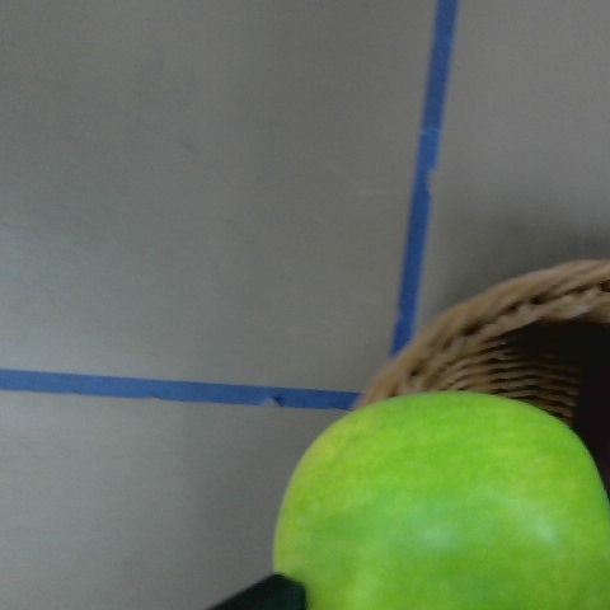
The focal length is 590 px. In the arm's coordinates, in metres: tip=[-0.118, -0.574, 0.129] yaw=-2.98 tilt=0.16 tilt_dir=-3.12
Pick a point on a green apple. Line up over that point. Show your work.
Green apple: pixel (439, 501)
Going straight down, the gripper lands at: (432, 517)
Offset right in the image ≈ -0.004 m
Offset up in the image ≈ 0.017 m
Image right, in the arm's axes = (cos(yaw), sin(yaw)) = (cos(-2.98), sin(-2.98)) = (-0.987, -0.161)
Image up, in the arm's axes = (-sin(yaw), cos(yaw)) = (0.161, -0.987)
Move = offset right * image right + offset up * image up = -0.004 * (-0.987, -0.161) + 0.017 * (0.161, -0.987) = (0.007, -0.016) m
New position = tip + move = (-0.118, -0.574) + (0.007, -0.016) = (-0.111, -0.590) m
Distance to move = sqrt(0.007^2 + (-0.016)^2) = 0.017 m
Lined up already (within 0.02 m)? 0.017 < 0.02, so yes
